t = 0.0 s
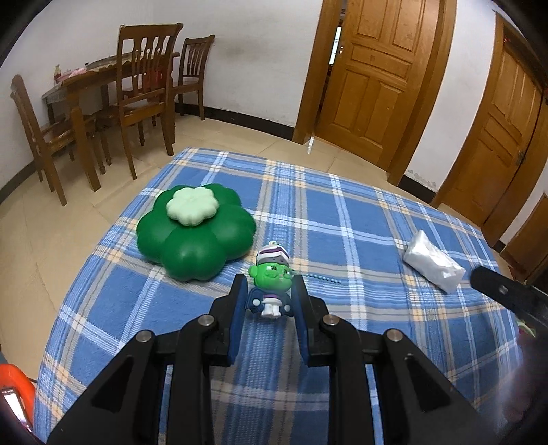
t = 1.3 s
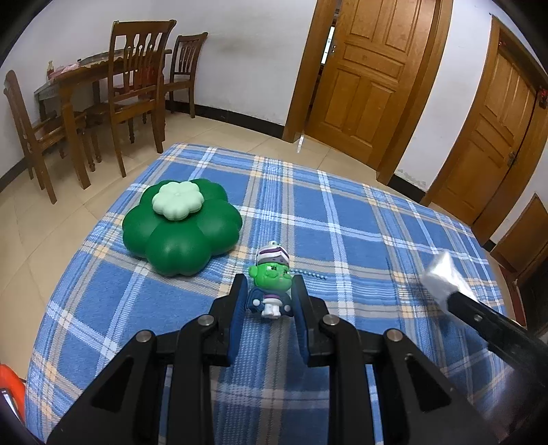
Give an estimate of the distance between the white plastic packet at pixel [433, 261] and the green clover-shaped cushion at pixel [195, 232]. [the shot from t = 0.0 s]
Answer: ~0.212 m
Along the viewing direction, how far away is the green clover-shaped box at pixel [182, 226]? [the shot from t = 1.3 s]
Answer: ~0.134 m
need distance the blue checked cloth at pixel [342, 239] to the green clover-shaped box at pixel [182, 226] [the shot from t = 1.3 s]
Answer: ~0.143 m
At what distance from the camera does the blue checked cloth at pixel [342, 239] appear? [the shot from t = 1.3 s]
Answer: ~0.194 m
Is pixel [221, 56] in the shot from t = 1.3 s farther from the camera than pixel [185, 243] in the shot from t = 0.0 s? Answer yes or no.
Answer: Yes
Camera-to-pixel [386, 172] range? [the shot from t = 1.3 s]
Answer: ~1.500 m
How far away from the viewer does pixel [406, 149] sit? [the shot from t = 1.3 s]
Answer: ~1.304 m
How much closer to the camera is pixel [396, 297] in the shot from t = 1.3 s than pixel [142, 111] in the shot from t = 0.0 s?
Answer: 0.756 m
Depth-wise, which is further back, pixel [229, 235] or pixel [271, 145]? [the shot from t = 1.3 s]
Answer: Pixel [271, 145]
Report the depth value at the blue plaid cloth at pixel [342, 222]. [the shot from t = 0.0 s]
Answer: ~0.211 m
